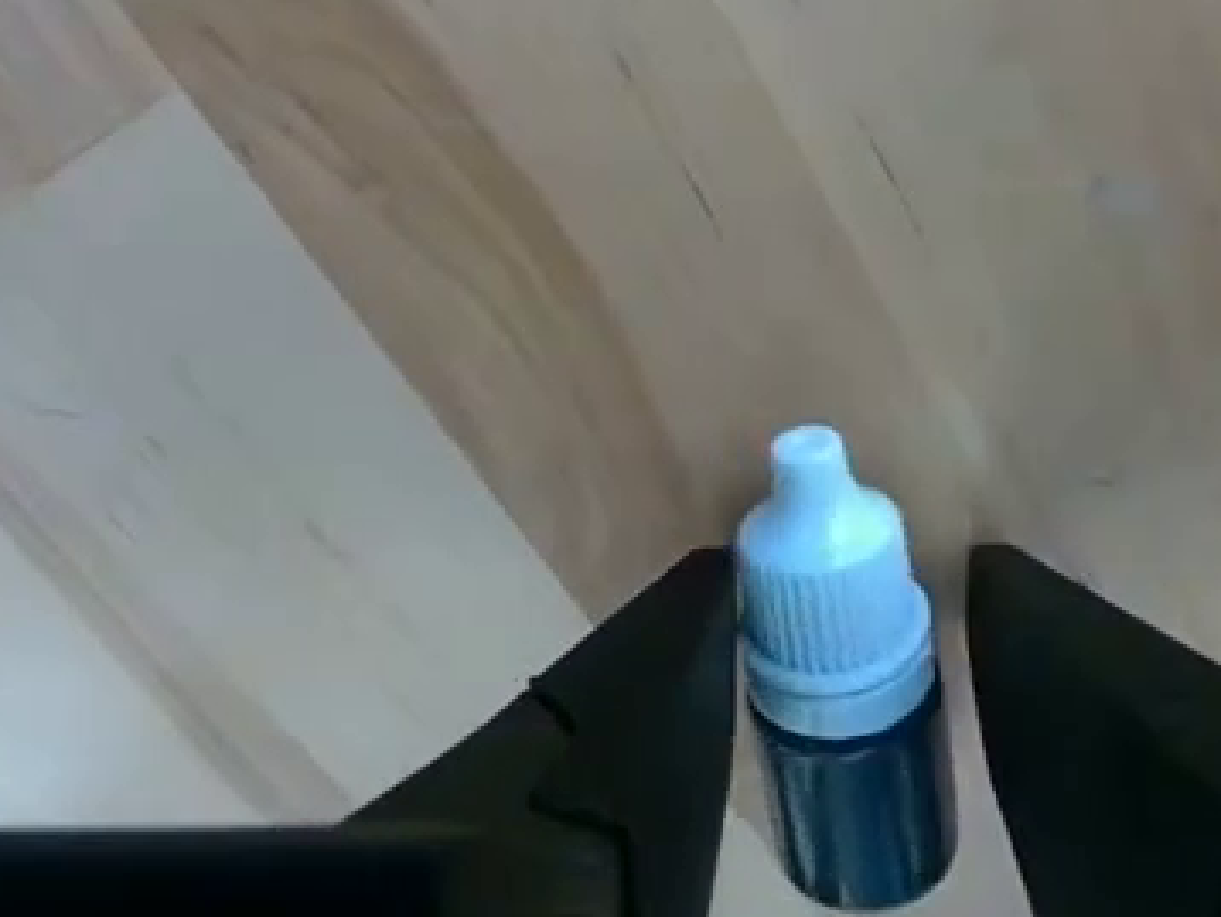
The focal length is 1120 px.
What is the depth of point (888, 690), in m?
0.100
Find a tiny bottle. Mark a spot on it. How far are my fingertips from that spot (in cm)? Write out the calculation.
Where the fingertips would meet: at (881, 606), depth ≈ 10.9 cm
Tiny bottle: at (833, 605), depth ≈ 9.7 cm
Ahead = object depth - fingertip depth = 9.7 - 10.9 = -1.2 cm
Right of the fingertips ≈ -0.5 cm
Down from the fingertips ≈ -0.2 cm
Total distance = √(ahead² + right² + down²) = √((-1.2)² + (-0.5)² + (-0.2)²) = 1.3 cm
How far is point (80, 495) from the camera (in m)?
0.119
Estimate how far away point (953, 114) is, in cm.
8.7
